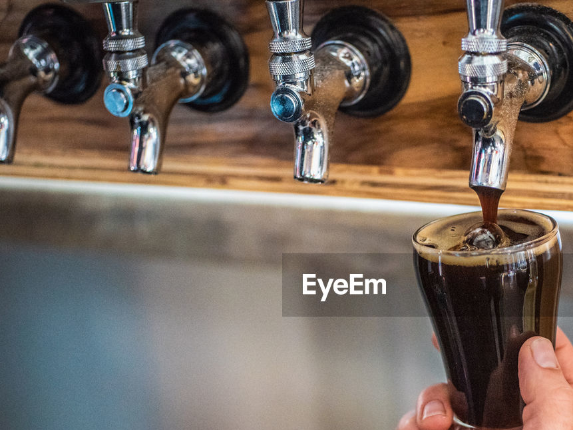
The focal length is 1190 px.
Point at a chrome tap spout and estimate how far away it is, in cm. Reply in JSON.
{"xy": [325, 107], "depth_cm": 53.3}
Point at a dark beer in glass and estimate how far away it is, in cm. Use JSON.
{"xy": [488, 311], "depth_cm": 52.7}
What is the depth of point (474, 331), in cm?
53.6
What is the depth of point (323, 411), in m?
0.668
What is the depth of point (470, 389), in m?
0.557
